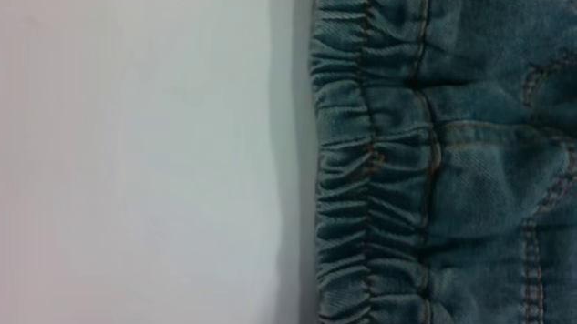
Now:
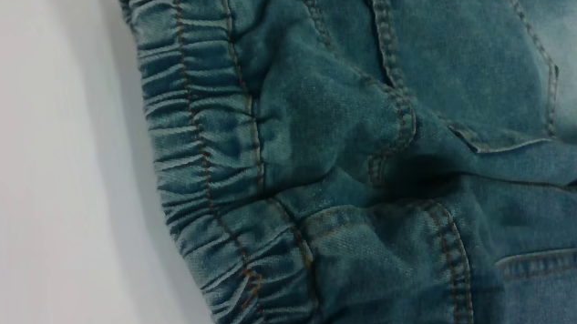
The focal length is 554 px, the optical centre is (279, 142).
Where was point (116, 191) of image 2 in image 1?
[284, 40]
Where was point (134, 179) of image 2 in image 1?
[301, 32]
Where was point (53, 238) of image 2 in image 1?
[223, 70]
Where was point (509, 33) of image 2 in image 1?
out of view
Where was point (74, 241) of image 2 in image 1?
[241, 78]
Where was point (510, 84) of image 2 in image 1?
out of view
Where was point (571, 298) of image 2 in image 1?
out of view
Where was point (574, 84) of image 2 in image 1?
out of view
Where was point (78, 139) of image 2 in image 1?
out of view
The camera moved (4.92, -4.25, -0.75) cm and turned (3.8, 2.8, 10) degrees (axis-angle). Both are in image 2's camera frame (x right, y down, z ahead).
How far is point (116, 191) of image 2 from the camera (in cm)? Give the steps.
Same point in image 1: (284, 40)
Lens distortion: small
With the camera's turn undone = (284, 40) rotated by (-3.8, -2.8, -10) degrees = (243, 80)
Parallax in x = 243 − 116 = 127 px
Pixels from centre = 243 − 279 = -36 px
Depth = (focal length × move right − pixels from centre × move ahead) / parallax = (554 × 4.92 − (-36) × (-0.75)) / 127 = (2725.68 − 27) / 127 = 2698.68 / 127 = 21.2 cm
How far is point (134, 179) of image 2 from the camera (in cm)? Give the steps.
Same point in image 1: (301, 32)
Lens distortion: small
With the camera's turn undone = (301, 32) rotated by (-3.8, -2.8, -10) degrees = (258, 70)
Parallax in x = 258 − 134 = 124 px
Pixels from centre = 258 − 279 = -21 px
Depth = (focal length × move right − pixels from centre × move ahead) / parallax = (554 × 4.92 − (-21) × (-0.75)) / 124 = (2725.68 − 15.75) / 124 = 2709.93 / 124 = 21.9 cm
